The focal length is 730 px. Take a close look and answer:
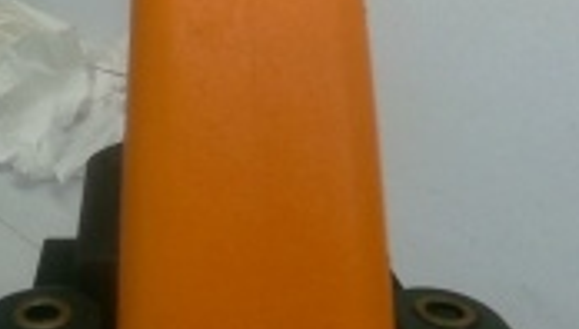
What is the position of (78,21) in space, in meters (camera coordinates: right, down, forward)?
(-0.108, -0.073, 0.357)

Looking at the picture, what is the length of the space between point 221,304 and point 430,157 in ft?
0.752

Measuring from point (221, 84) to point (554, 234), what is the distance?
0.691 feet

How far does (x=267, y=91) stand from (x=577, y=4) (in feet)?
1.107

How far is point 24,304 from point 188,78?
0.031 m

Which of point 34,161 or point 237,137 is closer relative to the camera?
point 237,137

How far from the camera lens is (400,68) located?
33.2 centimetres

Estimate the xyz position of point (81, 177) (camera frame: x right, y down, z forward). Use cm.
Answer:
(-8.0, 0.5, 26.9)

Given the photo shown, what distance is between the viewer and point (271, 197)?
0.233ft

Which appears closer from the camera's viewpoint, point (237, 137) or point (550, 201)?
point (237, 137)

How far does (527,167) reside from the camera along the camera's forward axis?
28.7 centimetres

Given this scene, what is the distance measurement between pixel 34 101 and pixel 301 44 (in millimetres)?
221

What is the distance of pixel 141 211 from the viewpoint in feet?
0.234

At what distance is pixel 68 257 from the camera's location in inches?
3.59

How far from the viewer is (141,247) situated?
7.0 cm

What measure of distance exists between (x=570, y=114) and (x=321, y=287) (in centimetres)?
26.6

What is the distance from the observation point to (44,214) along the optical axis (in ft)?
0.830

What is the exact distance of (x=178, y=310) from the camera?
0.067 m

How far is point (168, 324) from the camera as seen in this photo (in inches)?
2.64

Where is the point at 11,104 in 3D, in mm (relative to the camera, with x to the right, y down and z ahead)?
(-108, -24, 269)

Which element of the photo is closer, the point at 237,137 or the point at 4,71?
the point at 237,137
